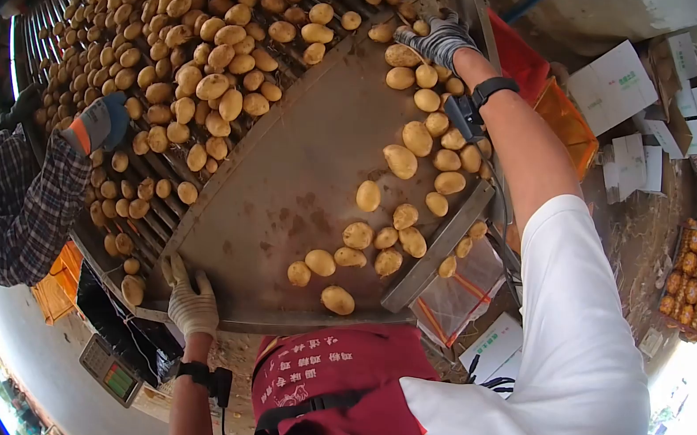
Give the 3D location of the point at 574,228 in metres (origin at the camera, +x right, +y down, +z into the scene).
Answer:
(0.182, 0.010, 0.162)

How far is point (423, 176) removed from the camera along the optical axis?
459 mm

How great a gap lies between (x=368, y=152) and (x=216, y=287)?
1.226ft

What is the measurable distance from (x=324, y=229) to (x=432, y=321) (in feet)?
1.508

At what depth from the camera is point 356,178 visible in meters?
0.452

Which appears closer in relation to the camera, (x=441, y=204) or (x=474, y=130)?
(x=474, y=130)

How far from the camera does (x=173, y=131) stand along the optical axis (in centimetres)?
36.4

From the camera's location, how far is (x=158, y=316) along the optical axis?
400 mm

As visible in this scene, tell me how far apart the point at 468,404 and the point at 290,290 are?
373 mm

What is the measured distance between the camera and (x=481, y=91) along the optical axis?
27.7 centimetres

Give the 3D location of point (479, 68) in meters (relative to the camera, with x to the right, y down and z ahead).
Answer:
(0.168, -0.194, 0.281)

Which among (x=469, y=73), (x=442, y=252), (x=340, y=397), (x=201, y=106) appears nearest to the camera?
(x=340, y=397)

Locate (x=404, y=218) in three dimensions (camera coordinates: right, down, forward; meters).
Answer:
(0.092, 0.002, 0.434)

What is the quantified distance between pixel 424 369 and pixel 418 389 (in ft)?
0.519

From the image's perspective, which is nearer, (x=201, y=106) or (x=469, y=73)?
(x=469, y=73)

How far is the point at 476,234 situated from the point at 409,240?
0.135 metres

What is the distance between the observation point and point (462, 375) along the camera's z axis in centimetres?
135.4

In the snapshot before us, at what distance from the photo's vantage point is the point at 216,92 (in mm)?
333

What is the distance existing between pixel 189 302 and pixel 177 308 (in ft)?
0.101

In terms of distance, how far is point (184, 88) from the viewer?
32.4cm

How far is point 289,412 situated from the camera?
0.257 m

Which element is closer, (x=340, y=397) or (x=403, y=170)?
(x=340, y=397)

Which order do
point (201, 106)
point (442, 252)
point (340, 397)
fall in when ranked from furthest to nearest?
point (442, 252)
point (201, 106)
point (340, 397)
